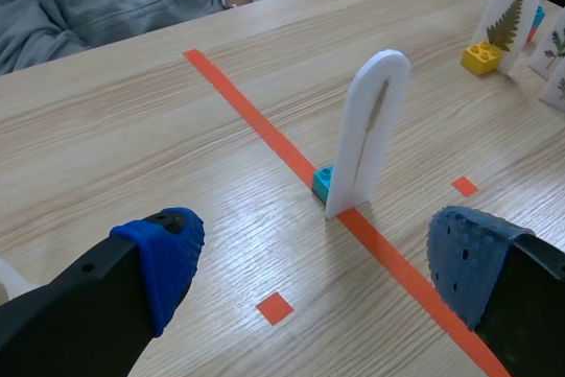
the yellow brick at <481, 55> real width	1.7 inches
further back: the yellow brick at <481, 55> or the small blue brick at <322, 181>	the yellow brick
